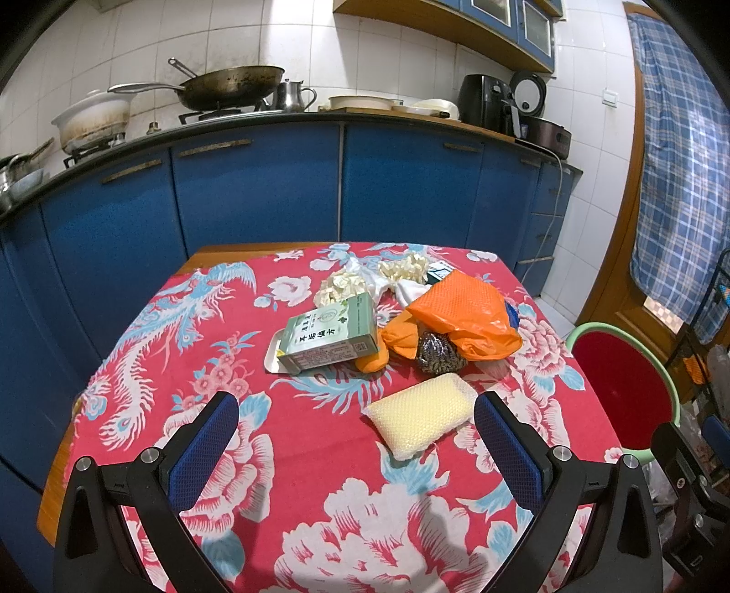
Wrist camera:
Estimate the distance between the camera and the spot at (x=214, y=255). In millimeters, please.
Its depth is about 456 mm.
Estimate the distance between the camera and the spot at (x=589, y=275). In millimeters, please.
Its depth is about 1099 mm.
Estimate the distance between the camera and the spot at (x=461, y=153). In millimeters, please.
Its depth is about 698 mm.
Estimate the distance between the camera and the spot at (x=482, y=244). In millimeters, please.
Its depth is about 960 mm.
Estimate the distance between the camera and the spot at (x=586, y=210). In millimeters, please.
Its depth is about 1011 mm.
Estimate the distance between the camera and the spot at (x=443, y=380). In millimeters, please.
Its depth is about 226 mm.
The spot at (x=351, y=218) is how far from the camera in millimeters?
Roughly 693 mm from the viewpoint.
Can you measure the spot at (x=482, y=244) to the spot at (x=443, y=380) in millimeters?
That's roughly 887 mm.
